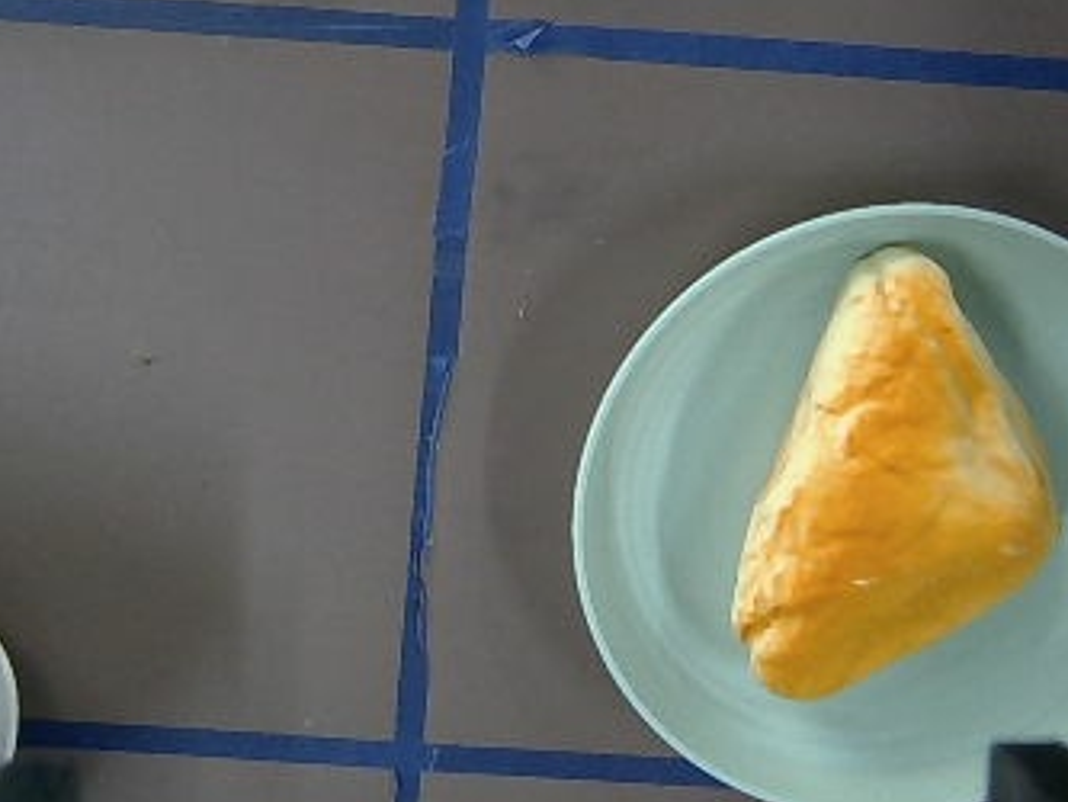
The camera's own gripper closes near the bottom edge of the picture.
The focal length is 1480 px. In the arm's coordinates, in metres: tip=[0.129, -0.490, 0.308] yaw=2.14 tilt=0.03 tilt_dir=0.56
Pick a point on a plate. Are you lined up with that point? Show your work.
Plate: pixel (697, 412)
Spot straight below the gripper: (456, 309)
Gap right in the picture ~ 0.075 m
Gap up in the picture ~ -0.033 m
Picture right, in the arm's axes = (cos(yaw), sin(yaw)) = (cos(2.14), sin(2.14)) = (-0.539, 0.842)
Picture up, in the arm's axes = (-sin(yaw), cos(yaw)) = (-0.842, -0.539)
Move = gap right * picture right + gap up * picture up = 0.075 * (-0.539, 0.842) + (-0.033) * (-0.842, -0.539) = (-0.013, 0.081) m
Target = tip + move = (0.129, -0.490) + (-0.013, 0.081) = (0.116, -0.409) m
Distance to move = sqrt((-0.013)**2 + 0.081**2) = 0.082 m
Lined up (within 0.02 m)? 0.082 >= 0.02, so no
